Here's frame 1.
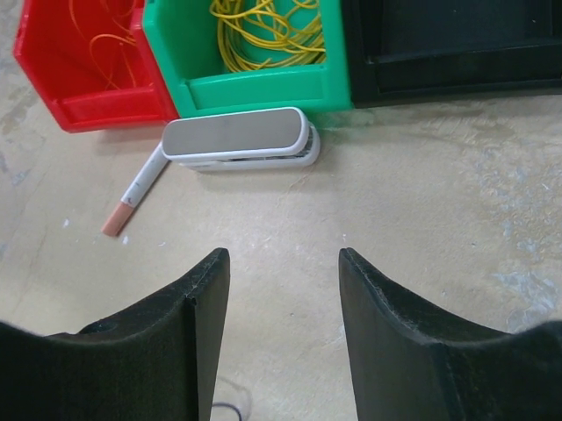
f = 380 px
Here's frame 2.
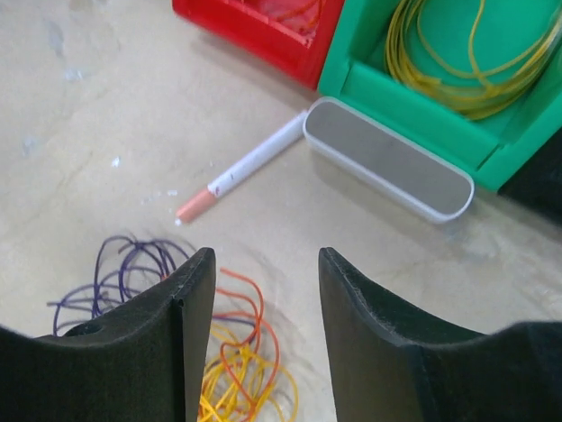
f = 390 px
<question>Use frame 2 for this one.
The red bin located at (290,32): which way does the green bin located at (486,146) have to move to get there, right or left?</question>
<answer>left</answer>
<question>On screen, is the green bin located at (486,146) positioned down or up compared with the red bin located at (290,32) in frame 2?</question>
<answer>down</answer>
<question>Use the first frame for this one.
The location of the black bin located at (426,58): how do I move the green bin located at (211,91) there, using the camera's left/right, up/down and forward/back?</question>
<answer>right by 12.2 cm, up by 0.0 cm, back by 5.1 cm</answer>
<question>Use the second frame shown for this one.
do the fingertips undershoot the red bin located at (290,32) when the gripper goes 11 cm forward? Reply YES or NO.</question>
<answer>YES</answer>
